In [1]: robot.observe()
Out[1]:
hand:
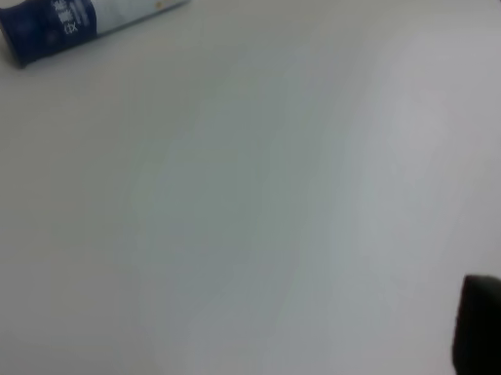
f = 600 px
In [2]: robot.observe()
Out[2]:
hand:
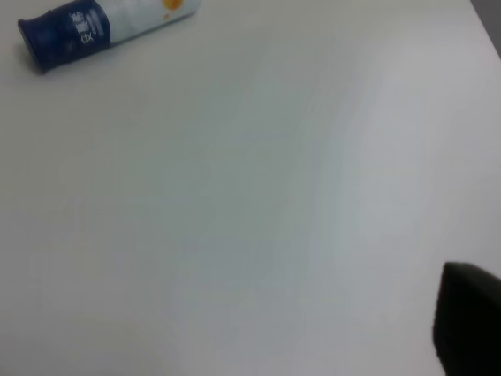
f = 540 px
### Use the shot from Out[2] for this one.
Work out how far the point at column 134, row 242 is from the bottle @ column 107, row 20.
Around 21.8 cm.

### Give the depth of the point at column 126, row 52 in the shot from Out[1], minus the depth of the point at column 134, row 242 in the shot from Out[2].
11.2 cm.

